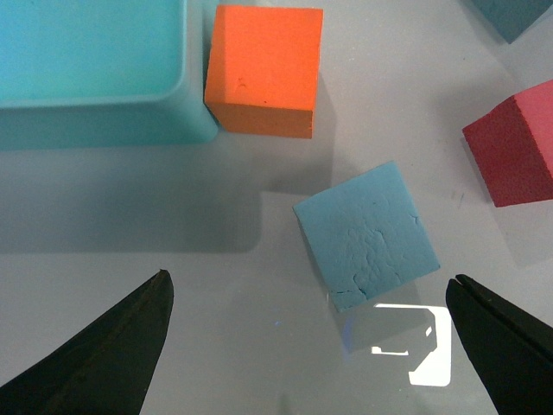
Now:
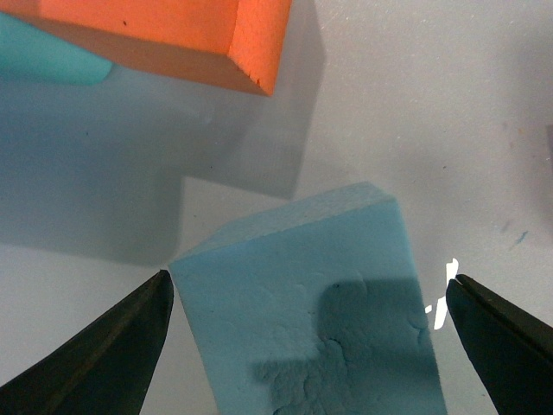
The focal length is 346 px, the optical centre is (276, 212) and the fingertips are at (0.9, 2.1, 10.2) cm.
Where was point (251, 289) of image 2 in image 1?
[334, 211]
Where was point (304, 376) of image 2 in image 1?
[366, 252]
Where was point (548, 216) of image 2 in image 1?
[472, 186]
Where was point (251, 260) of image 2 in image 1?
[332, 198]
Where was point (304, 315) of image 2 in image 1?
[362, 220]
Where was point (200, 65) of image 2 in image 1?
[287, 121]
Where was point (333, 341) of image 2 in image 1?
[377, 231]
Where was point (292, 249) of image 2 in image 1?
[352, 189]
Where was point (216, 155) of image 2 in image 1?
[279, 177]
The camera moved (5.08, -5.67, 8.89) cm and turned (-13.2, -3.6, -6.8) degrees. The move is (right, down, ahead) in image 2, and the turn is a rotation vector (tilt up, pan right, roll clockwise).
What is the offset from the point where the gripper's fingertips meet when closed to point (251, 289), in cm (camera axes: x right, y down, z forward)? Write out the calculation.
Same point in image 1: (334, 211)
Lens distortion: small
Without the rotation = (334, 211) rotated by (13.2, 3.6, 6.8) degrees = (363, 138)
Shift in y = 138 - 289 = -151 px
Pixels from centre = 138 - 212 = -74 px
Depth = (focal length * move down - pixels from centre * move ahead) / shift = (346 * (-5.67) - (-74) * 8.89) / (-151) = (-1961.82 - (-657.86)) / (-151) = -1303.96 / (-151) = 8.6 cm
Right of the camera = (x - centre x) * depth / focal length = (251 - 276) * 8.6 / 346 = -0.6 cm
Down from the camera = (y - centre y) * depth / focal length = (289 - 212) * 8.6 / 346 = 1.9 cm
From the fingertips = (right, down, depth) - fingertips = (-0.6, 1.9, 8.6) - (0.9, 2.1, 10.2) = (-1.5, -0.2, -1.6) cm
Is that point where the fingertips would close? yes
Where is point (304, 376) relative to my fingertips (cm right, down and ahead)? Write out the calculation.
Same point in image 1: (366, 252)
Lens distortion: small
Without the rotation = (366, 252) rotated by (13.2, 3.6, 6.8) degrees = (389, 184)
Shift in y = 184 - 376 = -192 px
Pixels from centre = 184 - 212 = -28 px
Depth = (focal length * move down - pixels from centre * move ahead) / shift = (346 * (-5.67) - (-28) * 8.89) / (-192) = (-1961.82 - (-248.92)) / (-192) = -1712.9 / (-192) = 8.9 cm
Right of the camera = (x - centre x) * depth / focal length = (304 - 276) * 8.9 / 346 = 0.7 cm
Down from the camera = (y - centre y) * depth / focal length = (376 - 212) * 8.9 / 346 = 4.2 cm
From the fingertips = (right, down, depth) - fingertips = (0.7, 4.2, 8.9) - (0.9, 2.1, 10.2) = (-0.2, 2.1, -1.3) cm
Is that point where the fingertips would close? maybe
